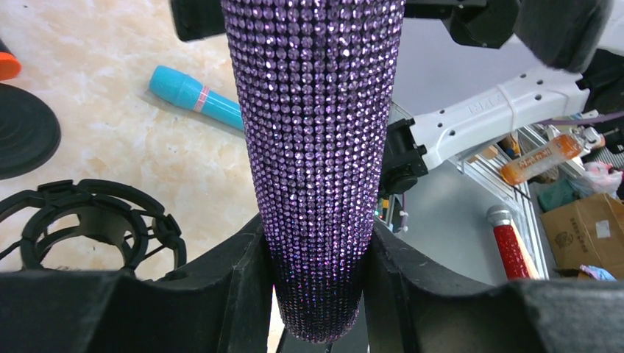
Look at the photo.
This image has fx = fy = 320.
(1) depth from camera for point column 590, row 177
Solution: About 256.2 centimetres
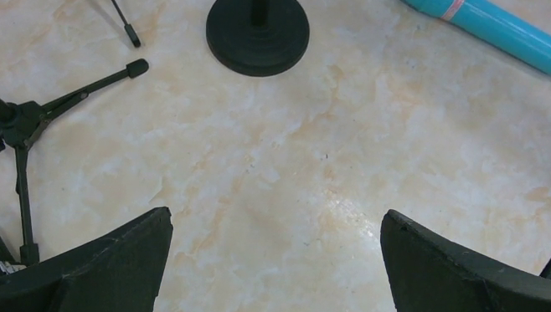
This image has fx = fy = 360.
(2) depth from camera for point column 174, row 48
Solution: About 38.2 centimetres
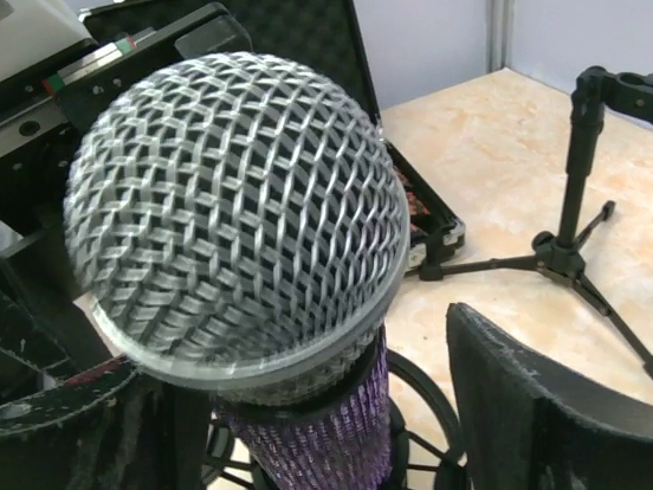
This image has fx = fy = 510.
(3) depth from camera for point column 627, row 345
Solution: About 38.8 centimetres
